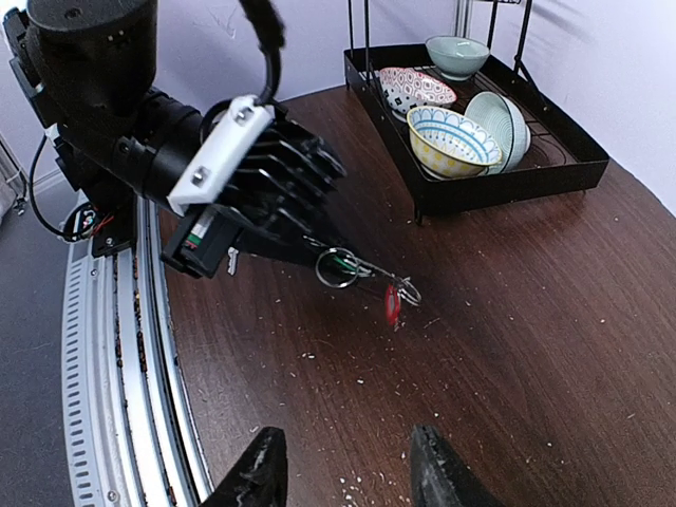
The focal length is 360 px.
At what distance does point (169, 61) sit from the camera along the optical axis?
0.54 meters

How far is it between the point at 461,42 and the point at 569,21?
0.708 ft

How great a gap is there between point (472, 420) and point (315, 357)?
0.15m

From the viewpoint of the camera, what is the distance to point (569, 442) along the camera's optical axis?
0.799ft

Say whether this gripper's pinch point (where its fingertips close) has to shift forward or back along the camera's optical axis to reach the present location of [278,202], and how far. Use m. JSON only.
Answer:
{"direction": "forward", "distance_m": 0.078}

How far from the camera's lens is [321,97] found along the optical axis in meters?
0.61

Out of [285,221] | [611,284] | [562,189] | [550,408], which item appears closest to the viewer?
[285,221]

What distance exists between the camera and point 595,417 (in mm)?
252

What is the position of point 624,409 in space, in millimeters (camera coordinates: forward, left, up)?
(250, -275, -155)

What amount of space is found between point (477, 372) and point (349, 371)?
0.12 m

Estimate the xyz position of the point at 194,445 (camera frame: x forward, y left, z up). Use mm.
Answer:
(266, 130, -172)

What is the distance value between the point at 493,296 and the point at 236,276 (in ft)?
0.90

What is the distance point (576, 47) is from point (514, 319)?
0.51 m

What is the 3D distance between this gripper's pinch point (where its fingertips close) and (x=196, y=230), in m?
0.12

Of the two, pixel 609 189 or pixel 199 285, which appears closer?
pixel 199 285

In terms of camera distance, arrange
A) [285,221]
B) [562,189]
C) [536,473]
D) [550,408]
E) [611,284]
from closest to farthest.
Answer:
[285,221], [536,473], [550,408], [611,284], [562,189]

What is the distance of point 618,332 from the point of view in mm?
302

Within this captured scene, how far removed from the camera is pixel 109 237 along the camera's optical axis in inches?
16.32

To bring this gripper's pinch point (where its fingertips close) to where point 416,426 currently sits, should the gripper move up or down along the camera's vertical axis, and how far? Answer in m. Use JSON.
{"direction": "down", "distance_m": 0.092}

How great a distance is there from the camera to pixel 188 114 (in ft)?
0.57

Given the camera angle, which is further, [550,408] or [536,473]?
[550,408]

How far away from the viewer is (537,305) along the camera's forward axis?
13.10 inches

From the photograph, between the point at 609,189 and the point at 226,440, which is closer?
the point at 226,440

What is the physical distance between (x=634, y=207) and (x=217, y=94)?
2.450 feet

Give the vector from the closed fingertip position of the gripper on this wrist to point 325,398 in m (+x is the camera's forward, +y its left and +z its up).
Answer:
(0.200, 0.016, -0.073)

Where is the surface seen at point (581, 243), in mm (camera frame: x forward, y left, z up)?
(378, -297, 8)

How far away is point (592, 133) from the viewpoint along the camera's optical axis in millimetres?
516
